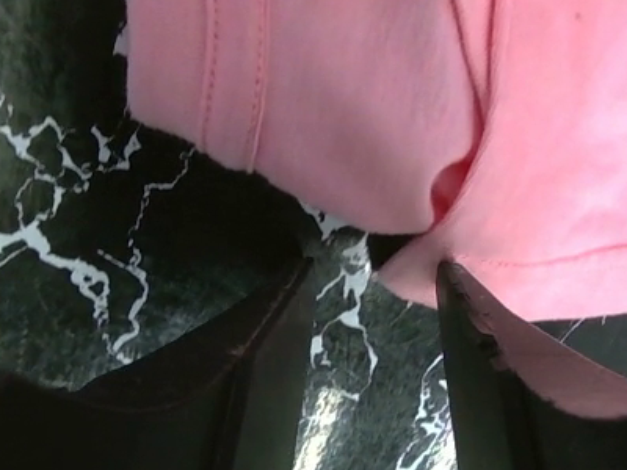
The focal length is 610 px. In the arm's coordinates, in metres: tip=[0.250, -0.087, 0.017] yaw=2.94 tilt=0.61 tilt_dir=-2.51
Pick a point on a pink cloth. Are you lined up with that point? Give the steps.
Pink cloth: at (571, 50)
Spot straight below the gripper: (355, 261)
Gap right in the picture ≈ 0.042 m
Gap up in the picture ≈ 0.055 m
Picture right, in the arm's axes = (cos(yaw), sin(yaw)) = (cos(2.94), sin(2.94)) = (-0.980, 0.200)
Picture up, in the arm's axes = (-sin(yaw), cos(yaw)) = (-0.200, -0.980)
Move = gap right × picture right + gap up × picture up = 0.042 × (-0.980, 0.200) + 0.055 × (-0.200, -0.980) = (-0.052, -0.045) m
Goal = tip + move = (0.250, -0.087) + (-0.052, -0.045) = (0.198, -0.132) m
Distance to move = √((-0.052)² + (-0.045)²) = 0.069 m
Lined up (within 0.02 m)? 0.069 ≥ 0.02, so no
